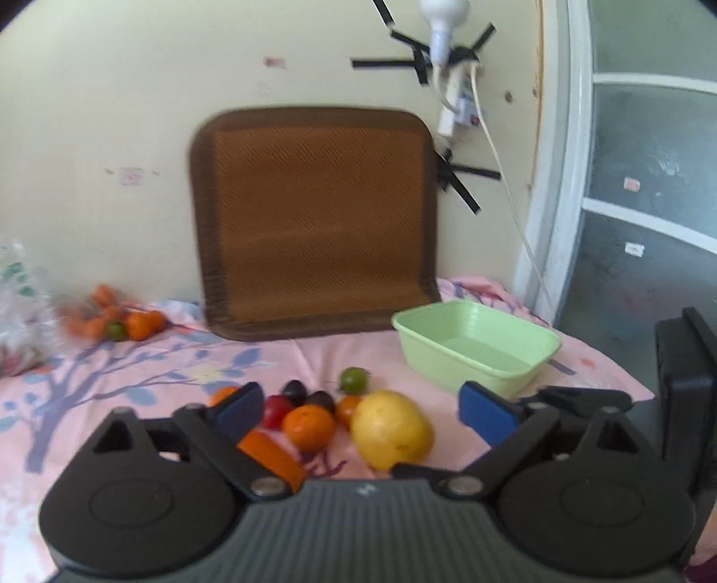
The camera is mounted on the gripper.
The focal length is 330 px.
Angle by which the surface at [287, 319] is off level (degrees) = 8 deg
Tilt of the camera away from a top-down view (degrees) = 73 deg
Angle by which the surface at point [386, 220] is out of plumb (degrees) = 2 deg
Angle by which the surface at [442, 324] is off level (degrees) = 72 deg
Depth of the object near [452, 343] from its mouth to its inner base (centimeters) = 5.2cm
